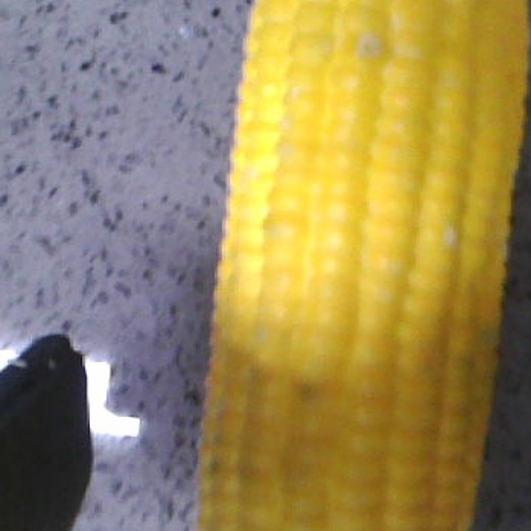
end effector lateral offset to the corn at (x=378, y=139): right 0.6 cm
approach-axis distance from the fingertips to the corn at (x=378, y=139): 1.2 cm
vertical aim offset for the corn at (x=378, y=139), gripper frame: up 3.6 cm
